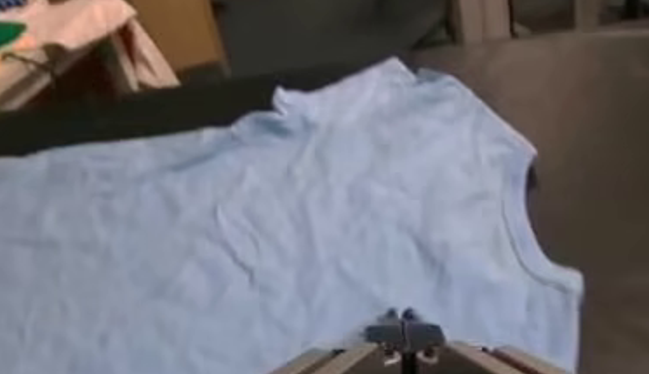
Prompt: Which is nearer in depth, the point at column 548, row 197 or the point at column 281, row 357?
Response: the point at column 281, row 357

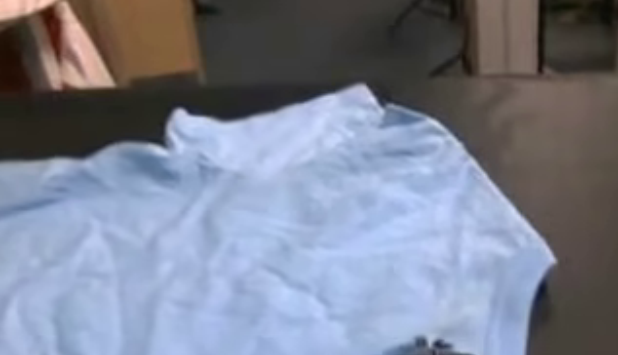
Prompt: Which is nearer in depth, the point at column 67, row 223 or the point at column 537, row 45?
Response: the point at column 67, row 223

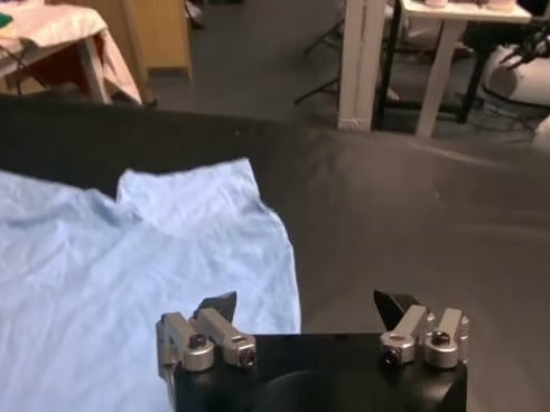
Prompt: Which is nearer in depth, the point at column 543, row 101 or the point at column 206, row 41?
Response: the point at column 543, row 101

